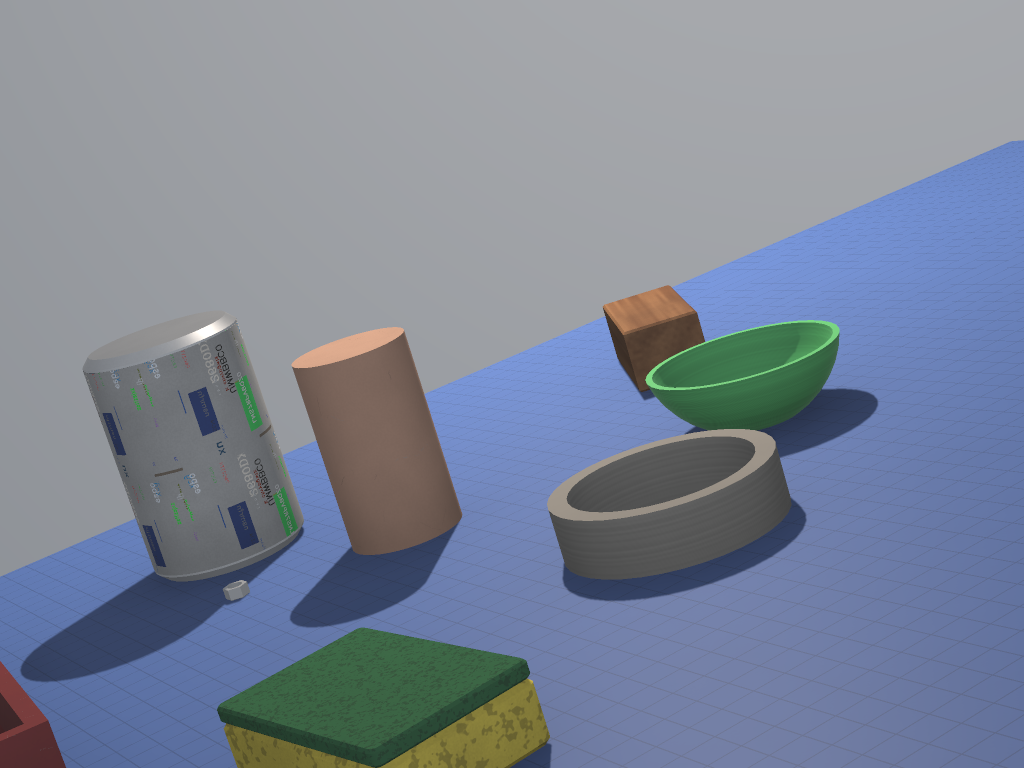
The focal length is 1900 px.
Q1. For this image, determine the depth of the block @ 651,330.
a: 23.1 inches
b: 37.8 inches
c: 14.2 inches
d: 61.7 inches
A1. b

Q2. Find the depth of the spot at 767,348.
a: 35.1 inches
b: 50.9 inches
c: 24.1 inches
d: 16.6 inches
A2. a

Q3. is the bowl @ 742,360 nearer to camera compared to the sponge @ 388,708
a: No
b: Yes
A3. a

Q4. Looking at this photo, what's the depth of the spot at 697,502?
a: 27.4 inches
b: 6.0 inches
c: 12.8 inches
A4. a

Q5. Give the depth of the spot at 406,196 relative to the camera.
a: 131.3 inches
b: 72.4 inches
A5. a

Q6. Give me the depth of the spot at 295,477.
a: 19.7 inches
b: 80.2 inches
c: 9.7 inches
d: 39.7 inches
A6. d

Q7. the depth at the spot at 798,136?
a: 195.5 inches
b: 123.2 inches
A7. b

